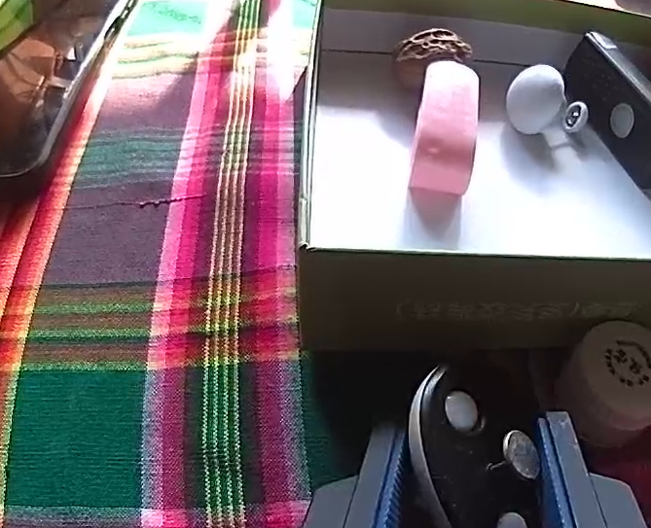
How far away does the phone at [15, 85] sit from the point where this was shot?
Approx. 21.4 cm.

How far away does the surface at [272, 413] sit from the point where this was shot?
Approx. 13.7 cm.

How far away does the surface at [170, 291] sit from the point where this was shot?
Approx. 16.0 cm.

